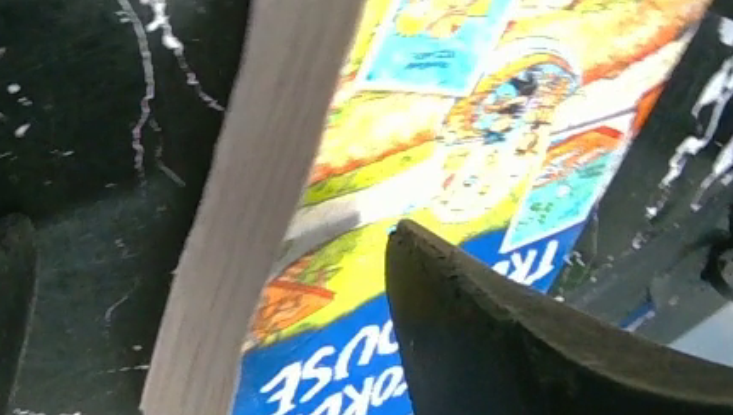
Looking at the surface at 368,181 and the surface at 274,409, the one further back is the surface at 274,409.
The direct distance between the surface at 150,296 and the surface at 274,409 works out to 4.0 centimeters.
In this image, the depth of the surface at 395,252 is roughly 14.2 centimeters.
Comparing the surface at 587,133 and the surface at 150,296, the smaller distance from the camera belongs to the surface at 150,296.
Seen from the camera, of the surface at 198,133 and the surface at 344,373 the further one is the surface at 344,373.
